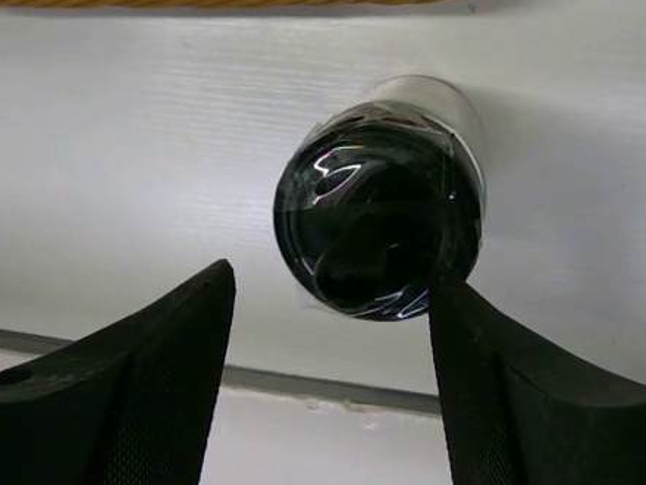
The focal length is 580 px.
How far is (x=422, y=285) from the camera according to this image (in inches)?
6.46

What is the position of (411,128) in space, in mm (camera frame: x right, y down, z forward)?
(25, -31, 157)

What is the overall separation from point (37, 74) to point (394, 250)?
0.765 ft

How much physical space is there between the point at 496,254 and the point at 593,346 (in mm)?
66

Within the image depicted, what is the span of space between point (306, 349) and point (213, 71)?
0.153 metres

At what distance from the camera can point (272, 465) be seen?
349mm

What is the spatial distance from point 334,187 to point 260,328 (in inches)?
6.89

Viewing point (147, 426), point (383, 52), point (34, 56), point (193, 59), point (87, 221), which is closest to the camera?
point (147, 426)

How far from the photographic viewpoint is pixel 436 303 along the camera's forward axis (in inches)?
5.21

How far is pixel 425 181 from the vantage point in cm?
15.5

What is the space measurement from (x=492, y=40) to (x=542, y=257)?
103 mm

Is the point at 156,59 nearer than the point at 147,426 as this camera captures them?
No

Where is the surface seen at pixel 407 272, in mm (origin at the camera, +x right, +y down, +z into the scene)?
(24, 8, 162)

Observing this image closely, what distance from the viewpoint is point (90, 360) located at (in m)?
0.087

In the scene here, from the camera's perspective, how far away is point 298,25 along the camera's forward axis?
255 millimetres

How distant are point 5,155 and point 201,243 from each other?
121mm

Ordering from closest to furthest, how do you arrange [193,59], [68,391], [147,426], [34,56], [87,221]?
[68,391] < [147,426] < [193,59] < [34,56] < [87,221]

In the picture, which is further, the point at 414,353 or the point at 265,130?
the point at 414,353

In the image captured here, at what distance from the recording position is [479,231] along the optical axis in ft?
0.529

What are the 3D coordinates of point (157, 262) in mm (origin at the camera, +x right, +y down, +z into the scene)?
(-90, 10, 321)

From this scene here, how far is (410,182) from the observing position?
0.156 meters

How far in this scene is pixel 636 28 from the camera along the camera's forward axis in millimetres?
221

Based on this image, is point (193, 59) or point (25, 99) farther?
point (25, 99)
